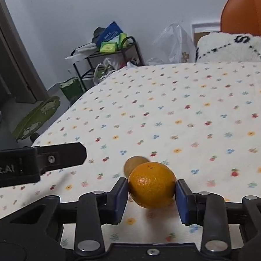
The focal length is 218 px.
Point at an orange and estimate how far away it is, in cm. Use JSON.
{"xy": [152, 185], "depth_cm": 13.3}
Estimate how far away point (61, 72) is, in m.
2.42
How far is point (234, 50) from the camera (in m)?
0.56
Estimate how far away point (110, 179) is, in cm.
22.0
